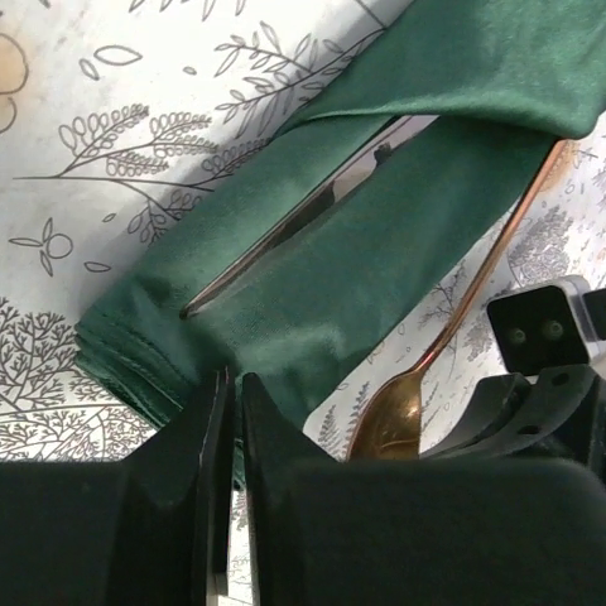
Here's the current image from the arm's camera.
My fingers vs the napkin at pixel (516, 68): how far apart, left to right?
Just about 8.0 cm right.

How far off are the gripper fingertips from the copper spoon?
My estimate: 5.6 cm.

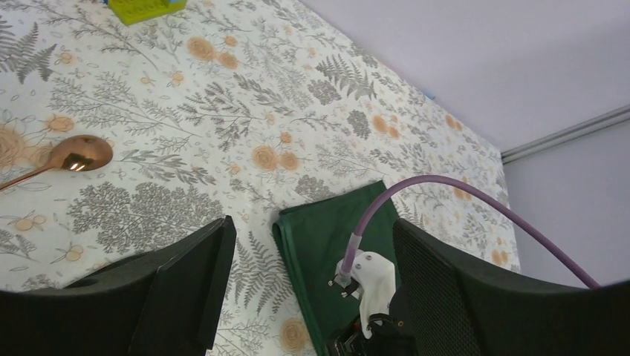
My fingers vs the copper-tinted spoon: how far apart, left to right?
Just about 23.9 cm left.

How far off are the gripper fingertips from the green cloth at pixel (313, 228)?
My estimate: 31.3 cm.

